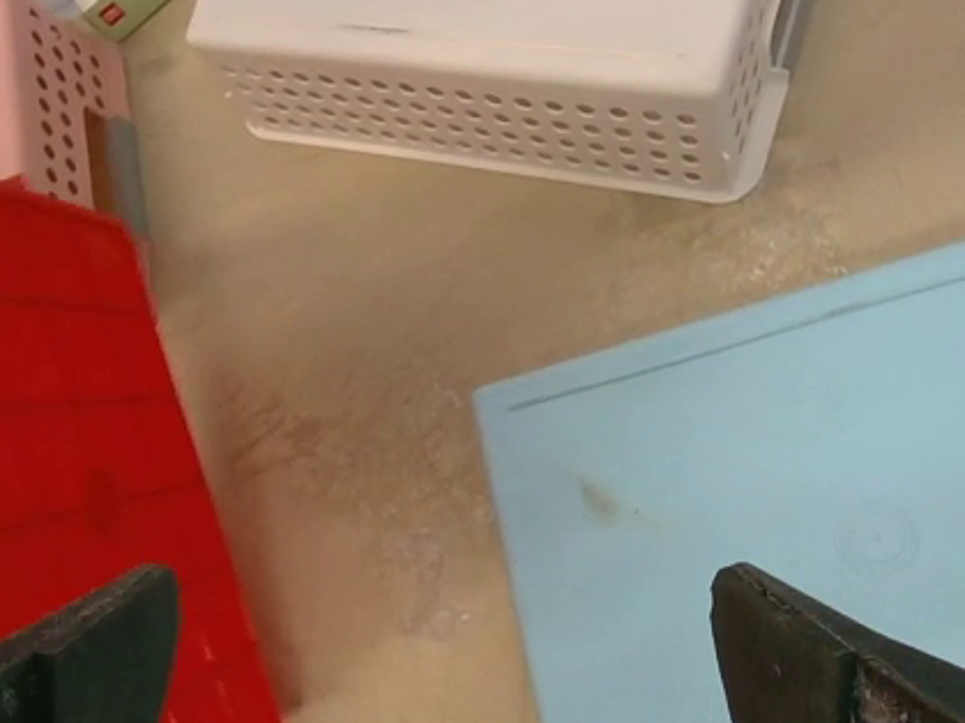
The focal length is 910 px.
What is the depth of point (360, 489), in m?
0.470
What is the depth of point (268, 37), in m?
0.430
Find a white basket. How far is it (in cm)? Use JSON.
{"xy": [570, 51], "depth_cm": 38.0}
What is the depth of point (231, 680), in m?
0.400
